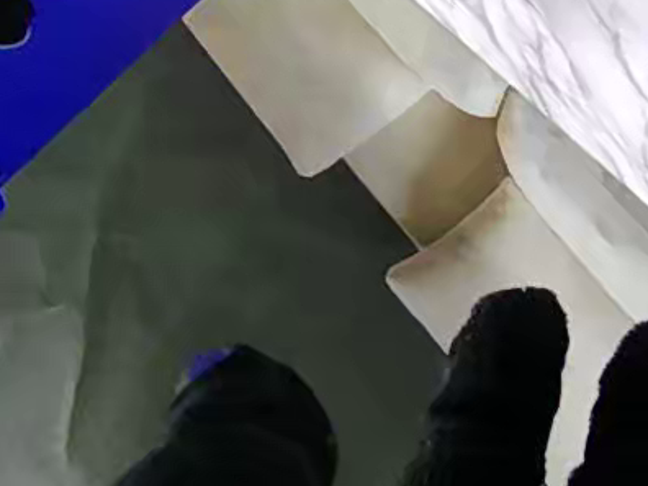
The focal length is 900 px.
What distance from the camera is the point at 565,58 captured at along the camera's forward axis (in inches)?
16.69

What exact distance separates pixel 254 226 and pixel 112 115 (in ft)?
0.634

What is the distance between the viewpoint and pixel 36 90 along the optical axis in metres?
0.402

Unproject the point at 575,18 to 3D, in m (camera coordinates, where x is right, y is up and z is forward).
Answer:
(0.110, 0.098, 0.379)

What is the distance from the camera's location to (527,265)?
771 millimetres

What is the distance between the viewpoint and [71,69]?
40.6 centimetres

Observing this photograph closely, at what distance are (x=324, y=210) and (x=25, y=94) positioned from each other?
0.462 meters

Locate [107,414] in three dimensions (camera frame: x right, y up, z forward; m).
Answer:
(-0.170, -0.142, 0.799)

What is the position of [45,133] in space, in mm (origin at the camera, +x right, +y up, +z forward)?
(-116, 47, 430)

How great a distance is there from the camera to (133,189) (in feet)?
2.894

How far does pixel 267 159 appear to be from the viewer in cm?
87.6

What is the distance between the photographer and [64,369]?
0.825m

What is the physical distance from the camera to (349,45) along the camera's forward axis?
92.9 centimetres

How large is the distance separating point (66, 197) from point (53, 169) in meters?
0.037

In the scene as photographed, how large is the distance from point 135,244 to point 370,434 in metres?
0.277

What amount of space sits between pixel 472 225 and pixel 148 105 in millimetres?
339

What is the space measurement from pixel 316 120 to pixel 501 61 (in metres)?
0.382

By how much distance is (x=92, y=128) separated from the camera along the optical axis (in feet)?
3.037
